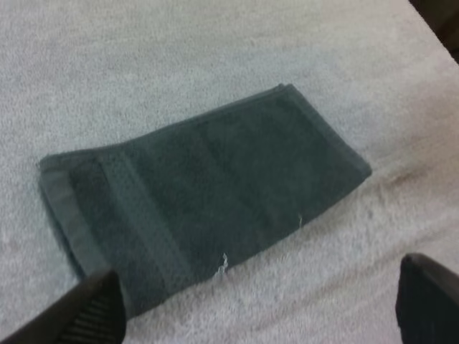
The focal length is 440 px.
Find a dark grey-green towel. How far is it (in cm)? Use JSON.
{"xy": [152, 207], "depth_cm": 34.5}
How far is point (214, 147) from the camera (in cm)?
39.1
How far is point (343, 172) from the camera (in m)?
0.423
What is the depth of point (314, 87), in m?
0.477
